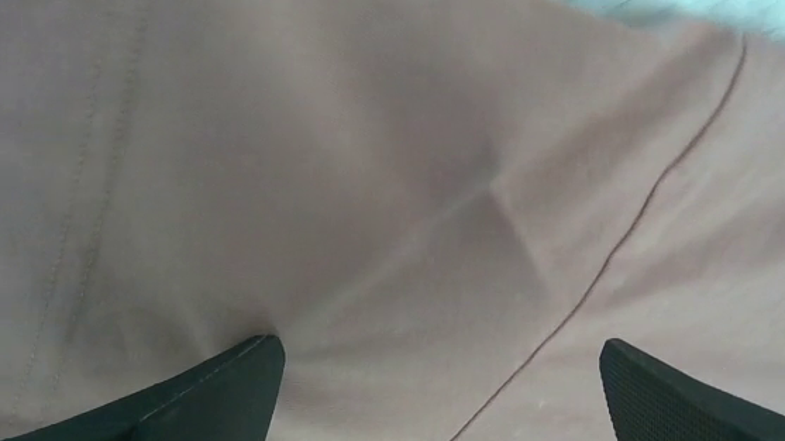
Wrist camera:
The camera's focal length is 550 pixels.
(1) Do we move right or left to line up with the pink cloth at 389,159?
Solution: Left
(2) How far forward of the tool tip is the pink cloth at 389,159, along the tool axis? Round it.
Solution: Approximately 3 centimetres
